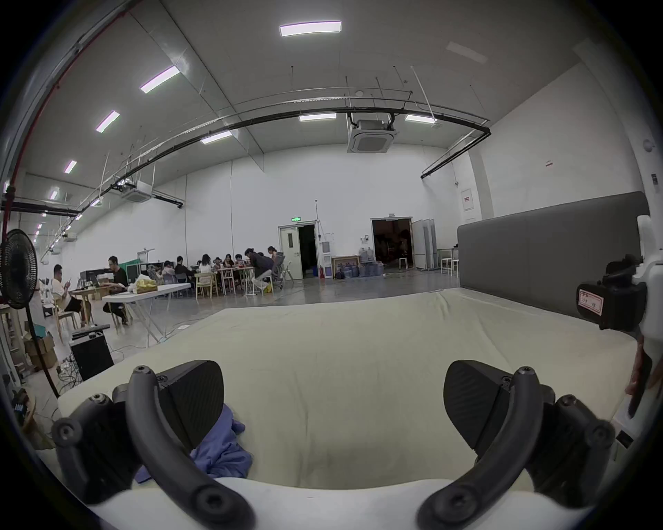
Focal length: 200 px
**Question:** camera to the spot at (496, 190) distance pls
**Answer:** around 549 cm

**Question:** camera to the spot at (223, 199) distance pls
**Answer:** around 706 cm

**Question:** camera to the spot at (418, 131) distance pls
**Answer:** around 599 cm

**Question:** camera to the spot at (259, 382) distance pls
**Answer:** around 50 cm

**Question:** camera to the spot at (371, 307) distance pls
**Answer:** around 121 cm

**Question:** camera to the spot at (337, 259) distance pls
**Answer:** around 691 cm

